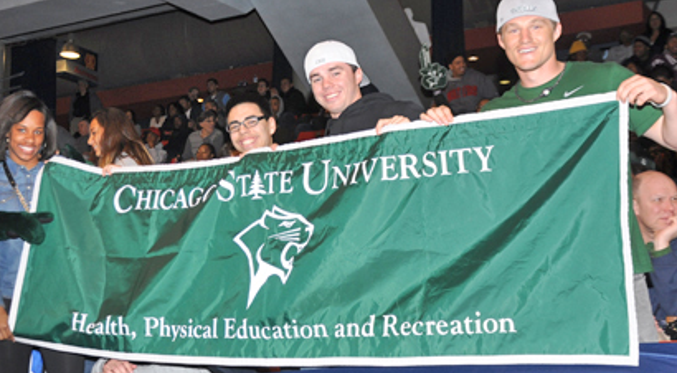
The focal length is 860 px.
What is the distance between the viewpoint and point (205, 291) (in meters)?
3.31

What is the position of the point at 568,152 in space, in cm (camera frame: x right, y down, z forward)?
(75, -11, 288)

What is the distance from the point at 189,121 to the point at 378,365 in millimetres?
11982

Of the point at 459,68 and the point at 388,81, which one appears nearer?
the point at 459,68

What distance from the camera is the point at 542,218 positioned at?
283 cm

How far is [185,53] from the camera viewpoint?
2068cm

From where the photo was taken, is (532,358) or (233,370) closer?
(532,358)

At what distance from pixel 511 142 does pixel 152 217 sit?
59.7 inches

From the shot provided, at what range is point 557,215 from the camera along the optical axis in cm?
282

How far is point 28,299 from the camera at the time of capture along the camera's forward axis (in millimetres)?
3627

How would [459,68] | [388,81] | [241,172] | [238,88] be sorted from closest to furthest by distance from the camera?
1. [241,172]
2. [459,68]
3. [388,81]
4. [238,88]

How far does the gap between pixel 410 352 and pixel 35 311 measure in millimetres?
1696

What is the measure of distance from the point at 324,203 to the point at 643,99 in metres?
1.14

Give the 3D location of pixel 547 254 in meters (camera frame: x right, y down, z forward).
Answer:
(0.66, 0.21, 2.79)

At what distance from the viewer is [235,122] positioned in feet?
12.1

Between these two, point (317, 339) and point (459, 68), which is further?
point (459, 68)

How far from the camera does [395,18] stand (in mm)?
13513

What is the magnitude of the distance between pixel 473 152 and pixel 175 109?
12289 mm

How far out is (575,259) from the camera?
9.03 ft

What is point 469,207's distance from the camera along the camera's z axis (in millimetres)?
2942

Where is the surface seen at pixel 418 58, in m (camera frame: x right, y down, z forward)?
(1.29, -2.08, 14.04)

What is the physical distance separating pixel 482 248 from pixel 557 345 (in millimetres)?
386

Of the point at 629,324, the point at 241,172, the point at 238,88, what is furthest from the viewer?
the point at 238,88
